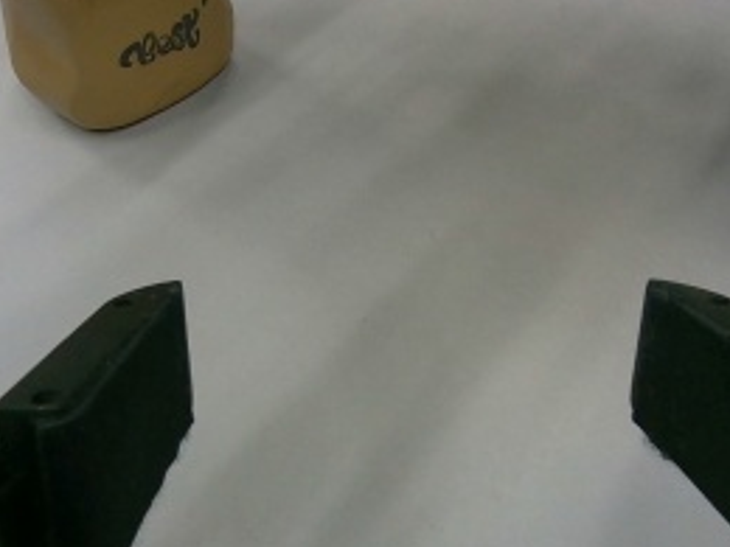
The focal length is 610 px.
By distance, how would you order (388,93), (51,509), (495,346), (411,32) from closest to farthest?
(51,509), (495,346), (388,93), (411,32)

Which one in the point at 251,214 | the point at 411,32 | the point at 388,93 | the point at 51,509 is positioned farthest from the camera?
the point at 411,32

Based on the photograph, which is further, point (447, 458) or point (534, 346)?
point (534, 346)

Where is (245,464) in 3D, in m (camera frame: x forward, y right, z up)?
(0.174, -0.034, -0.055)

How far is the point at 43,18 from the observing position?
19.5 centimetres

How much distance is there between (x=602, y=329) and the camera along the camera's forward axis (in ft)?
0.673

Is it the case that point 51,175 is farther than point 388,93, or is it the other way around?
point 388,93

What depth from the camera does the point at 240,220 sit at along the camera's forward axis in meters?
0.217

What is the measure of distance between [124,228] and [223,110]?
6.5cm

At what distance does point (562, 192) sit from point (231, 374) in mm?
141

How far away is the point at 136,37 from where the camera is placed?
0.676 ft

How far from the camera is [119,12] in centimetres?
19.7

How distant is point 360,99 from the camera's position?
25.3 centimetres

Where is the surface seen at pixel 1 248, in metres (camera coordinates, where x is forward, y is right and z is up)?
(0.205, -0.123, 0.009)

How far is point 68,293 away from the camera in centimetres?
19.8

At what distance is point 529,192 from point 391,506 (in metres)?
0.127

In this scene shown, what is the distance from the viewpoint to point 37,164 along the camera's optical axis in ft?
0.735

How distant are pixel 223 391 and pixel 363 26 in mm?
179

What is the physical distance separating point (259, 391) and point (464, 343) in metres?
0.067

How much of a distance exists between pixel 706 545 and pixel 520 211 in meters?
0.121

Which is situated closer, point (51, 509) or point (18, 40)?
point (51, 509)

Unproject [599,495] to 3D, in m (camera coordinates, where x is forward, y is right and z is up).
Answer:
(0.177, 0.068, -0.065)

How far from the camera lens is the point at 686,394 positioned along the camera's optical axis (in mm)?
88
